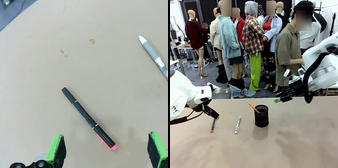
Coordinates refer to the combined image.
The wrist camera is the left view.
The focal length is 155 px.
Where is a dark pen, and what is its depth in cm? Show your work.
Position in the image: (87, 118)
Endpoints: (61, 88), (115, 149)
Size in the image = sqrt((115 - 61)^2 + (149 - 88)^2) = 81 px
True size: about 13.3 cm
Distance = focal length * true size / size in the image = 155 * 13.3 / 81 = 25.5 cm
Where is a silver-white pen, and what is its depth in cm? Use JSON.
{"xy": [164, 71], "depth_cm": 23.4}
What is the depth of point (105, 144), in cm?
24.2
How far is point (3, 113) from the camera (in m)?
0.28
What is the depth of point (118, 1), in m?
0.27
